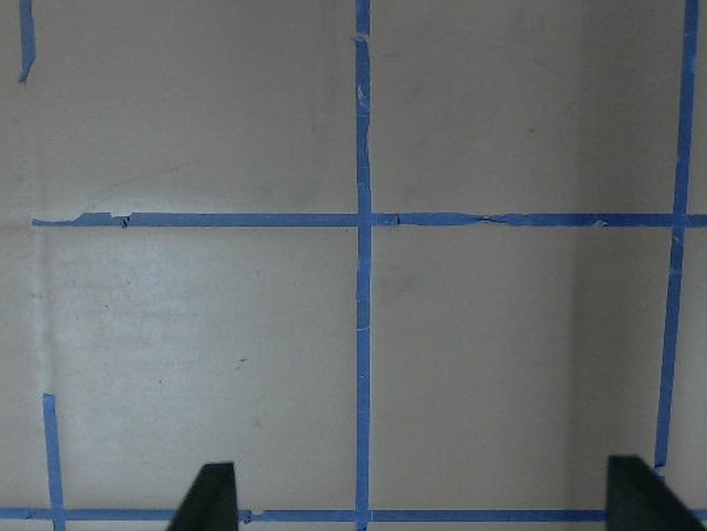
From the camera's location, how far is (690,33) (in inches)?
16.99

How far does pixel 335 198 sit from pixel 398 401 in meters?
0.167

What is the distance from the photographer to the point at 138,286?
1.552ft

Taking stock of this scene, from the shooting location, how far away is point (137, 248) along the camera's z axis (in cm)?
46.8

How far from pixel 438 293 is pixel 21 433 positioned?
1.143 feet

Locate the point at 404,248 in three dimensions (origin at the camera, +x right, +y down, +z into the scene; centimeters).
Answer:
(3.9, -1.3, 46.2)

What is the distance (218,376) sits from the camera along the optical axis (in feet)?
1.583

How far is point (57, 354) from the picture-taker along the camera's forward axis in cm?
48.3

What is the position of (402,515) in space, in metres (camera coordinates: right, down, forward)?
(0.039, 0.203, 0.496)

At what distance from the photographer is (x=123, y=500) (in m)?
0.501

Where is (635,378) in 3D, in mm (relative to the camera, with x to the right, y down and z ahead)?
(221, 88, 473)

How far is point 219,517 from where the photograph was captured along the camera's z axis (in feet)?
0.434

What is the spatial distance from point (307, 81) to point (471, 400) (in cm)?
27.4

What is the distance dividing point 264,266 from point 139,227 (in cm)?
9.8

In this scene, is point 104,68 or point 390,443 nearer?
point 104,68

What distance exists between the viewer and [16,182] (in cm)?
46.3

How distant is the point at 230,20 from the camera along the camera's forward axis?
440 mm

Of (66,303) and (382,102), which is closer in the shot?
(382,102)

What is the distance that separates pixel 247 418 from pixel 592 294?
28.6 centimetres

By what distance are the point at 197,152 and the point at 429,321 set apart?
21.7 centimetres
